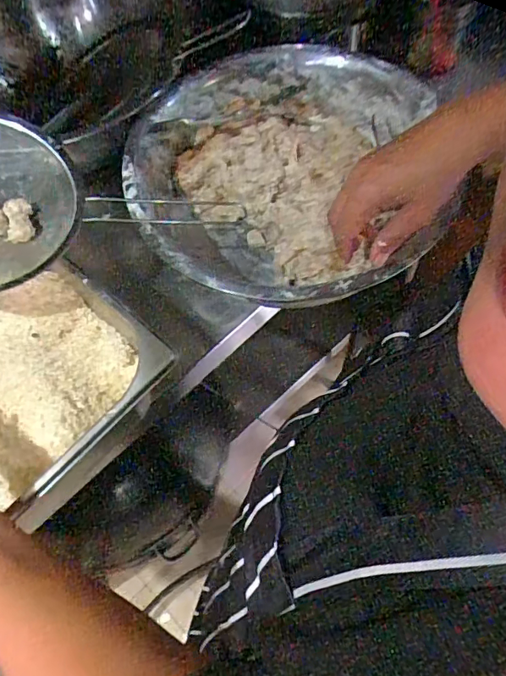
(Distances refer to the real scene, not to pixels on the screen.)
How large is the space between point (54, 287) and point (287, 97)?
14.55 inches

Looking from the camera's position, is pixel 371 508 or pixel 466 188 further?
pixel 466 188

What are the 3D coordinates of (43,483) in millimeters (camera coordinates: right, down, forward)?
(-167, 116, 386)

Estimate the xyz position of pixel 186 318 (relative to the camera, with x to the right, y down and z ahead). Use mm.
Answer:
(-74, -22, 542)

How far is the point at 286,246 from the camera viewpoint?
0.553 metres

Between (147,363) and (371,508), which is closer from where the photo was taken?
(371,508)

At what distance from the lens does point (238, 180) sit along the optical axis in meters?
0.585

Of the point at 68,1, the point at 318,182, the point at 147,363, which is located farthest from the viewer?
the point at 68,1

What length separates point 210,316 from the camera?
54.9 centimetres

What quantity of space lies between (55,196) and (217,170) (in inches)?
7.64

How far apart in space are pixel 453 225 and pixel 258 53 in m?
0.365

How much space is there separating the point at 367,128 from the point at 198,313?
312 millimetres

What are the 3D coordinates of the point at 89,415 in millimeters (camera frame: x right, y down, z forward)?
(-154, 73, 458)

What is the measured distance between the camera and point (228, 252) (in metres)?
0.592

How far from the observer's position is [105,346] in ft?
1.614

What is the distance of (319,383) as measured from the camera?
1250 mm

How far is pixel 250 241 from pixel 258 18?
0.263m

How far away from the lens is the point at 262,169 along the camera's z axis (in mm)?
566

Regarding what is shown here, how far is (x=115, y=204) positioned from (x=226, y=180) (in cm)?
16.2

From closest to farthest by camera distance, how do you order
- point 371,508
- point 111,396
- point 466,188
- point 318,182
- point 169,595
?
point 371,508 → point 466,188 → point 111,396 → point 318,182 → point 169,595

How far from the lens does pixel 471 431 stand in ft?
0.877

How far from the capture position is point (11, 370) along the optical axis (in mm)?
475

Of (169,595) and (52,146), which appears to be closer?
(52,146)
